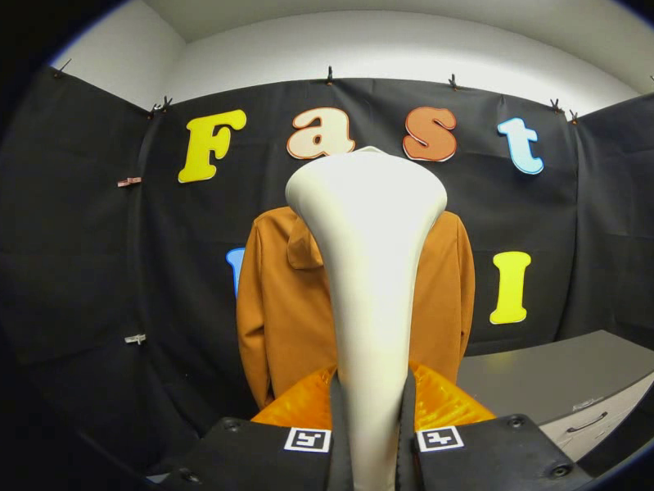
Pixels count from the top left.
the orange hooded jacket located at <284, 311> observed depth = 0.441 meters
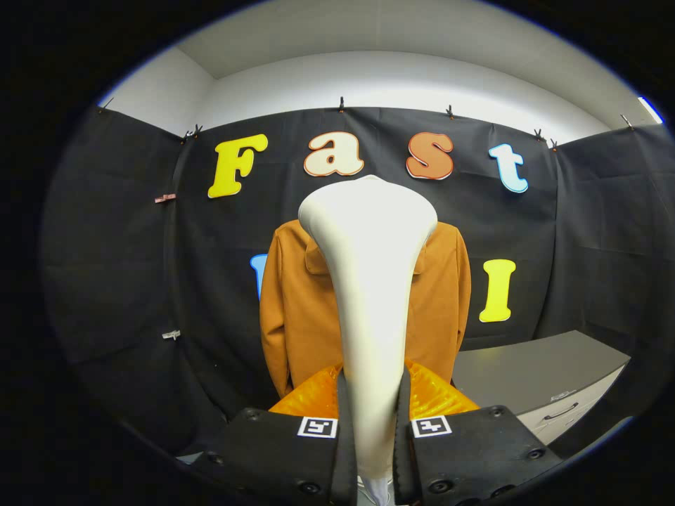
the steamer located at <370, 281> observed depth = 0.108 meters
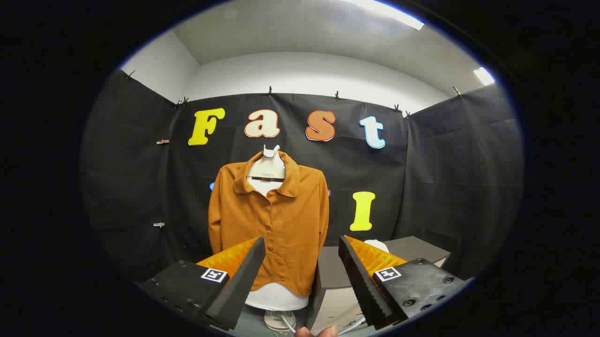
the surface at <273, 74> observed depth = 1.022 meters
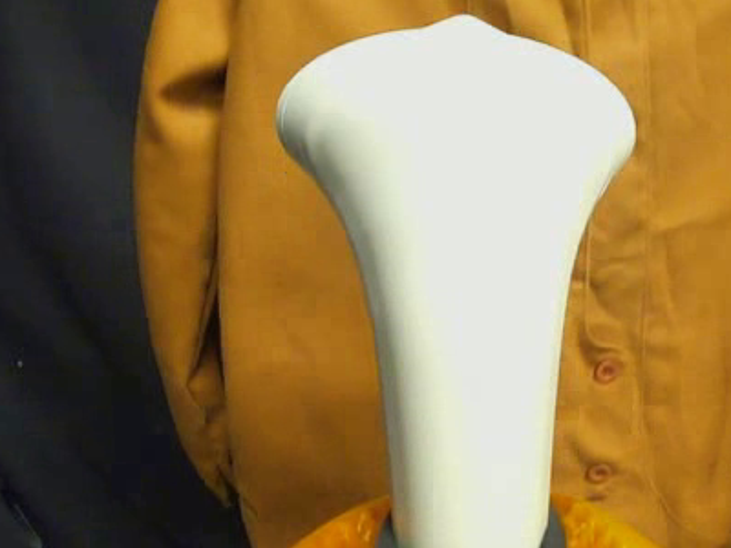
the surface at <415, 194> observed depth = 0.110 meters
